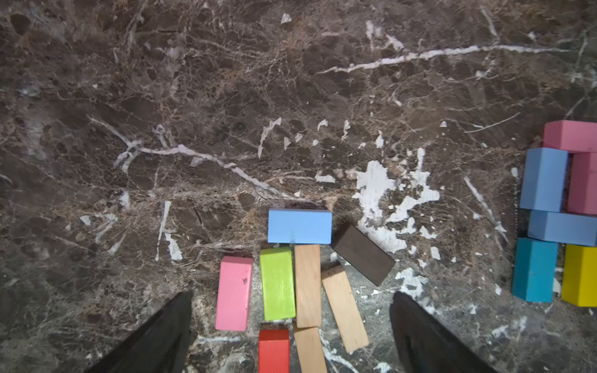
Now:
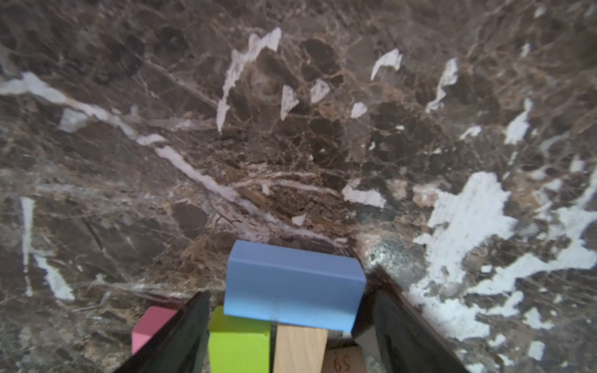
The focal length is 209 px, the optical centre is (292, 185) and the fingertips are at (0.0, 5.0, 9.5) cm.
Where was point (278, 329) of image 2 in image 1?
[295, 248]
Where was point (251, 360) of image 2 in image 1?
[283, 267]
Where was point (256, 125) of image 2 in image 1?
[274, 153]
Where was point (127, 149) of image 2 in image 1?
[219, 171]
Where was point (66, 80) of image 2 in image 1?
[196, 145]
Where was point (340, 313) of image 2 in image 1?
[323, 233]
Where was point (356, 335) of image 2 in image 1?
[334, 246]
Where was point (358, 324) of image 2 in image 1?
[333, 241]
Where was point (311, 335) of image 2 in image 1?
[312, 249]
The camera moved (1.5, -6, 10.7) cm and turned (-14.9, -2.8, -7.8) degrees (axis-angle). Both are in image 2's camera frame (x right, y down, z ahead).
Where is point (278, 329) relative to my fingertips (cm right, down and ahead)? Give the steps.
Same point in image 1: (295, 248)
Lens distortion: small
Without the rotation = (295, 248) rotated by (14.9, 2.8, 7.8) degrees = (300, 193)
Disparity in y = 193 - 329 = -136 px
Pixels from centre = 193 - 185 = 8 px
Depth = (focal length * move down - pixels from centre * move ahead) / disparity = (209 * (-6) - 8 * 10.7) / (-136) = (-1254 - 85.6) / (-136) = -1339.6 / (-136) = 9.8 cm
Right of the camera ≈ -0.6 cm
Down from the camera ≈ 6.3 cm
From the fingertips = (right, down, depth) - fingertips = (-0.6, 6.3, 9.8) - (0.0, 5.0, 9.5) = (-0.6, 1.3, 0.3) cm
Would the fingertips close on that exact spot? maybe
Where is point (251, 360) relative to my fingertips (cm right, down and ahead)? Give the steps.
Same point in image 1: (283, 267)
Lens distortion: small
Without the rotation = (283, 267) rotated by (14.9, 2.8, 7.8) degrees = (287, 208)
Disparity in y = 208 - 360 = -152 px
Pixels from centre = 208 - 185 = 23 px
Depth = (focal length * move down - pixels from centre * move ahead) / disparity = (209 * (-6) - 23 * 10.7) / (-152) = (-1254 - 246.1) / (-152) = -1500.1 / (-152) = 9.9 cm
Right of the camera ≈ -1.9 cm
Down from the camera ≈ 7.8 cm
From the fingertips = (right, down, depth) - fingertips = (-1.9, 7.8, 9.9) - (0.0, 5.0, 9.5) = (-1.9, 2.8, 0.4) cm
Would the fingertips close on that exact spot? no
